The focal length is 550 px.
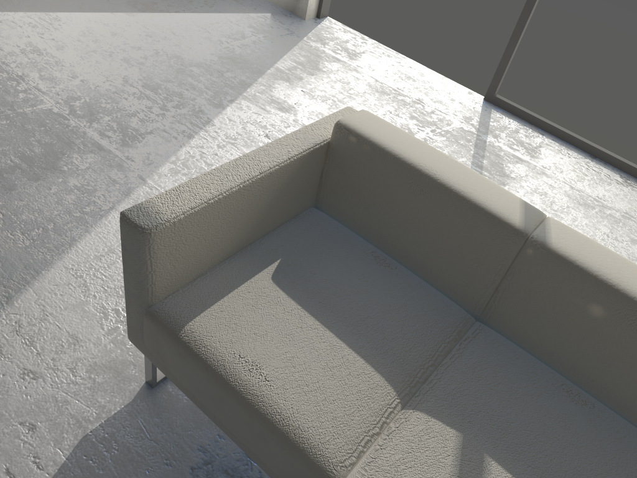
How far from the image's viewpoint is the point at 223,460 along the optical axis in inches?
55.1

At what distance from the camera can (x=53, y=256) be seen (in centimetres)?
177

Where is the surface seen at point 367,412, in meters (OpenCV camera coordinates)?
(0.10, 0.36, 1.15)

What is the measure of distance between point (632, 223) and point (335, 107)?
1522 millimetres

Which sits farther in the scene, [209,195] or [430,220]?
[430,220]

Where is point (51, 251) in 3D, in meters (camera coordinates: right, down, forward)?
(-0.86, 0.04, 1.79)

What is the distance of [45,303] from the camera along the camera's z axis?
1639 millimetres

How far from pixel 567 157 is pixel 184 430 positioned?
2.40 m

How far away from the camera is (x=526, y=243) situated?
1.25 m

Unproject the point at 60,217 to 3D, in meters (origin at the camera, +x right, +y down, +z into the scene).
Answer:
(-0.89, -0.07, 1.90)

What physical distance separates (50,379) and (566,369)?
1316 millimetres

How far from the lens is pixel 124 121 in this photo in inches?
94.0

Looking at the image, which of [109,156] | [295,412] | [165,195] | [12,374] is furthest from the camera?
[109,156]

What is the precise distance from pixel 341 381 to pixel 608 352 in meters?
0.60

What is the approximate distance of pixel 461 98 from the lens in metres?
3.18

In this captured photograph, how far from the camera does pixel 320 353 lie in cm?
123

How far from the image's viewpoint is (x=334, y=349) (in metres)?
1.24

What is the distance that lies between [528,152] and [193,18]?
2.06m

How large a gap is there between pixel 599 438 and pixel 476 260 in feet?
1.54

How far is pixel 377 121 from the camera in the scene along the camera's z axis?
148 cm

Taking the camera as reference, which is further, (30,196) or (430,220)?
(30,196)

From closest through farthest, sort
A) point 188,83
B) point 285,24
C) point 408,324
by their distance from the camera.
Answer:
point 408,324
point 188,83
point 285,24

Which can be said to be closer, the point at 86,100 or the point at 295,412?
the point at 295,412
